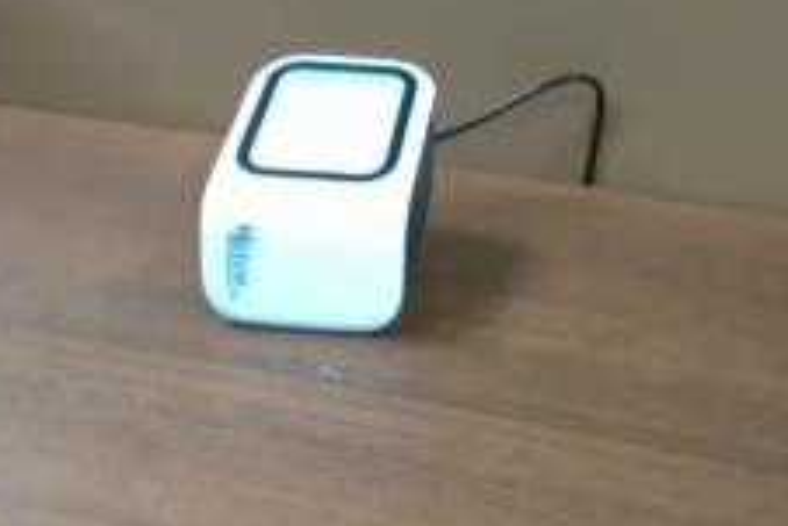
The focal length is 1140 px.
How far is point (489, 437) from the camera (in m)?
0.43
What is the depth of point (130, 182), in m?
0.62
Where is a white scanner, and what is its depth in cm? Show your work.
Location: (315, 193)
Opposite edges: (210, 183), (425, 201)
Size in the image = sqrt((425 - 210)**2 + (201 - 183)**2) = 216 px
Physical size ~ 9.1 cm
Depth = focal length * physical size / size in the image = 1140 * 9.1 / 216 = 48.0 cm
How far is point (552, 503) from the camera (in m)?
0.40
